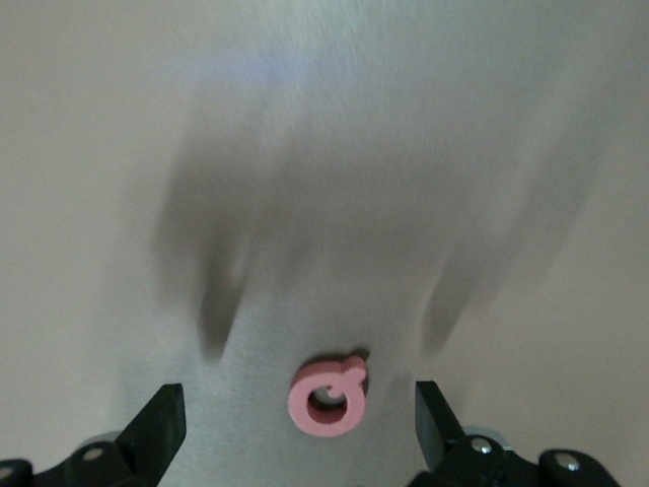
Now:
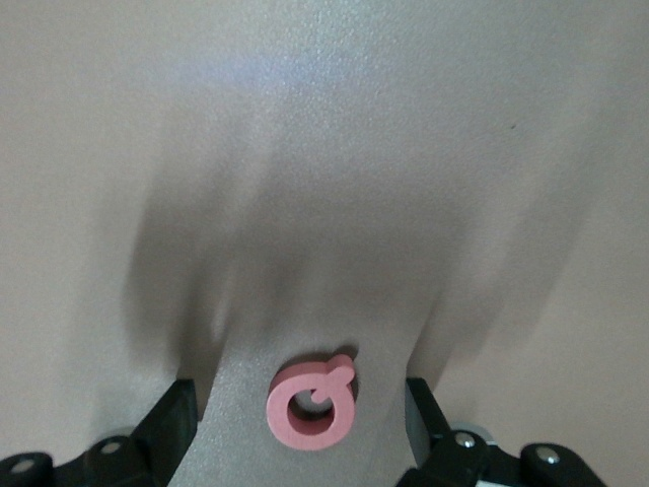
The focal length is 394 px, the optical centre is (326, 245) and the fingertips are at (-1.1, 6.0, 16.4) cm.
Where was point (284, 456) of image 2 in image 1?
[301, 440]
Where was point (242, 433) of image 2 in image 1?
[266, 420]
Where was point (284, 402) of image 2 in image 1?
[304, 396]
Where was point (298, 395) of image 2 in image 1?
[316, 390]
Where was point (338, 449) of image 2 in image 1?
[349, 436]
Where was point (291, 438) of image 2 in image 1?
[309, 426]
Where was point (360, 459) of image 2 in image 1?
[367, 444]
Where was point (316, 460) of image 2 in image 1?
[330, 444]
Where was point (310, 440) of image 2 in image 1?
[325, 428]
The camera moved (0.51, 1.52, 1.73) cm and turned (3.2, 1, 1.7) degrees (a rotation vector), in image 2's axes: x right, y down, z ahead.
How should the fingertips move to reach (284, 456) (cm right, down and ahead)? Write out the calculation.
Match in image 1: (301, 440)
Lens distortion: small
With the camera's turn undone = (301, 440) rotated by (-3.2, -1, -1.7) degrees = (300, 469)
Parallax in x = 300 - 284 = 16 px
Pixels from centre = 300 - 326 = -26 px
Depth = (focal length × move right - pixels from centre × move ahead) / parallax = (394 × 0.51 - (-26) × 1.73) / 16 = (200.94 - (-44.98)) / 16 = 245.92 / 16 = 15.4 cm
Right of the camera = (x - centre x) × depth / focal length = (284 - 326) × 15.4 / 394 = -1.6 cm
Down from the camera = (y - centre y) × depth / focal length = (456 - 245) × 15.4 / 394 = 8.2 cm
From the fingertips = (right, down, depth) - fingertips = (-1.6, 8.2, 15.4) - (-1.1, 6.0, 16.4) = (-0.5, 2.2, -1.0) cm
Between the fingers? no
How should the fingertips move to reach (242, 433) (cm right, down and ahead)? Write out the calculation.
Match in image 1: (266, 420)
Lens distortion: small
With the camera's turn undone = (266, 420) rotated by (-3.2, -1, -1.7) degrees = (263, 449)
Parallax in x = 263 - 242 = 21 px
Pixels from centre = 263 - 326 = -63 px
Depth = (focal length × move right - pixels from centre × move ahead) / parallax = (394 × 0.51 - (-63) × 1.73) / 21 = (200.94 - (-108.99)) / 21 = 309.93 / 21 = 14.8 cm
Right of the camera = (x - centre x) × depth / focal length = (242 - 326) × 14.8 / 394 = -3.2 cm
Down from the camera = (y - centre y) × depth / focal length = (433 - 245) × 14.8 / 394 = 7.1 cm
From the fingertips = (right, down, depth) - fingertips = (-3.2, 7.1, 14.8) - (-1.1, 6.0, 16.4) = (-2.1, 1.1, -1.6) cm
Between the fingers? maybe
